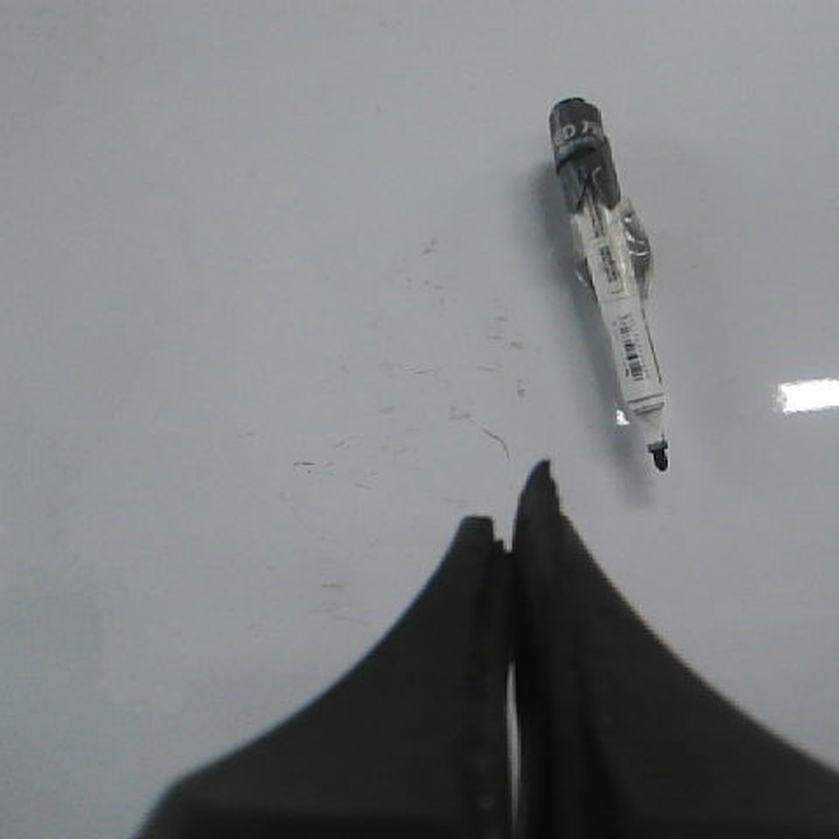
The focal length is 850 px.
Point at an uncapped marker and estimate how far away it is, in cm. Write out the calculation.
Location: (612, 289)
Endpoints: (578, 99), (660, 471)
Size in the image = √((660 - 578)² + (471 - 99)²) = 381 px
Real size ≈ 13.7 cm
Distance = focal length × real size / size in the image = 850 × 13.7 / 381 = 30.6 cm
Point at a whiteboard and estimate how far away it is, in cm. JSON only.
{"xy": [168, 212], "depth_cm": 34.7}
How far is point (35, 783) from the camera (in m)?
0.33
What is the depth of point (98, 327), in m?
0.34
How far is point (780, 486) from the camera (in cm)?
31.9
